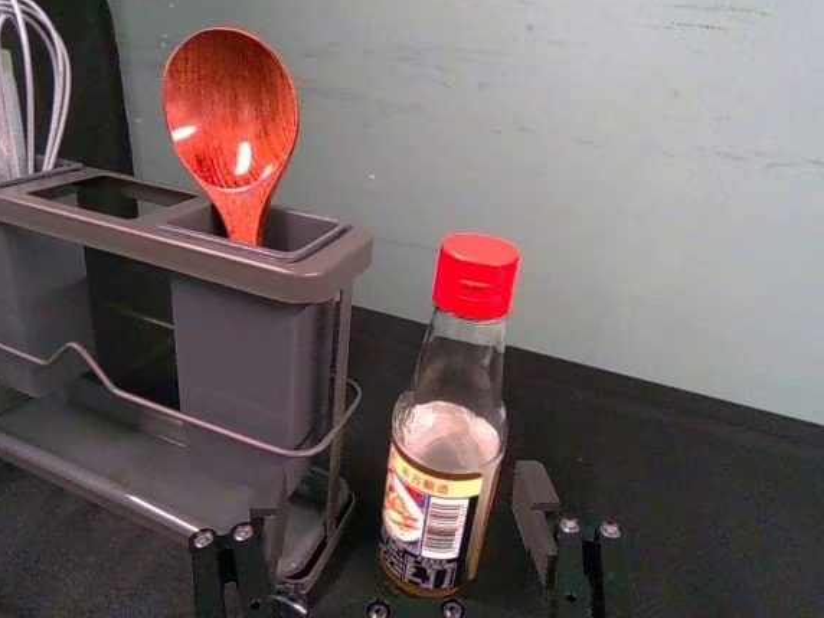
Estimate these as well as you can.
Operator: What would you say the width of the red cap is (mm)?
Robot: Best guess: 28 mm.
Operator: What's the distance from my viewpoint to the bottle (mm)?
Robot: Roughly 220 mm from the viewpoint.
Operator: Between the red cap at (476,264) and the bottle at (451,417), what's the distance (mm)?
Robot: Approximately 64 mm.
